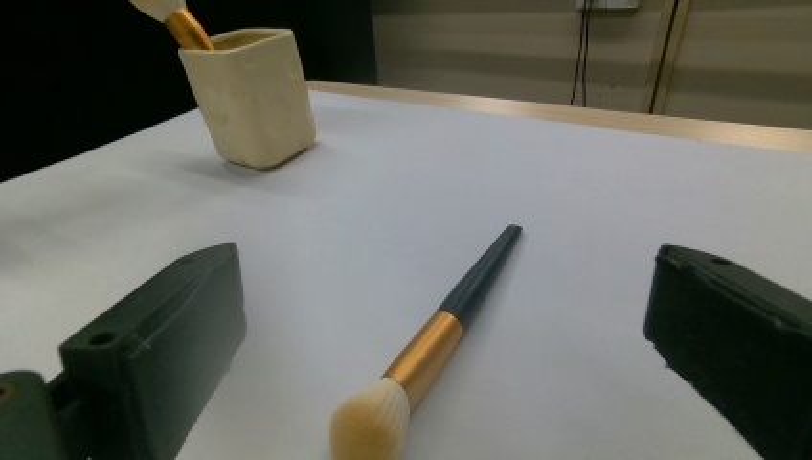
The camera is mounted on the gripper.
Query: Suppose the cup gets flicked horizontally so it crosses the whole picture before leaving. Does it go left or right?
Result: right
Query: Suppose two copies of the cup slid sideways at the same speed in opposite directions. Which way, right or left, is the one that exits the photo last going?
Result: right
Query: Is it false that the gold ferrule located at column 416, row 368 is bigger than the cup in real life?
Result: yes
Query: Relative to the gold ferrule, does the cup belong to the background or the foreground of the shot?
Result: the background
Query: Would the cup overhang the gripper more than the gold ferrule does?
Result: yes
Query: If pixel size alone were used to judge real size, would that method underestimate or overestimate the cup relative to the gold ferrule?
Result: underestimate
